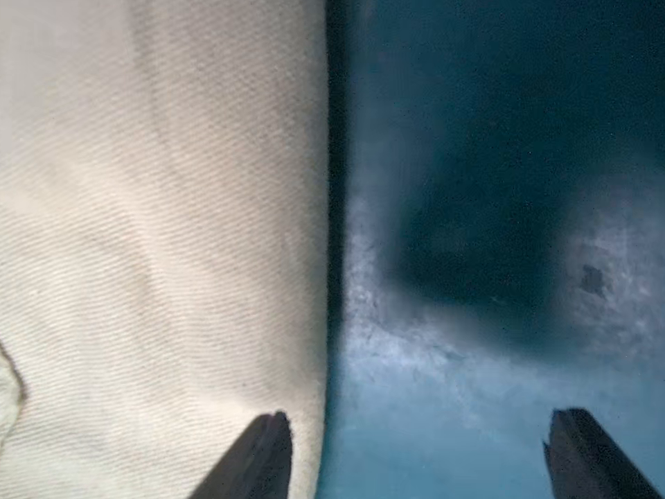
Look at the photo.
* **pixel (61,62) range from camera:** 10.6 cm.
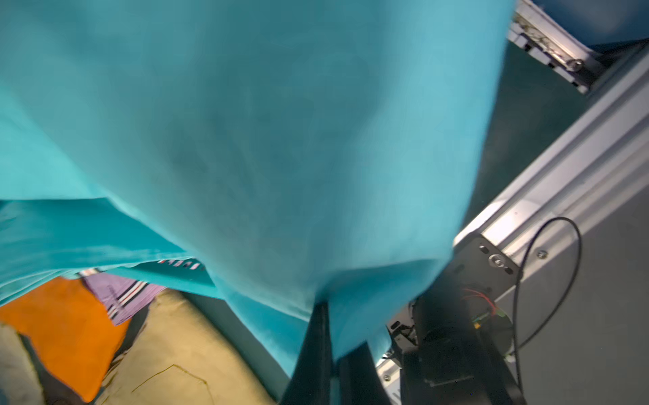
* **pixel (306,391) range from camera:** 5.6 cm.
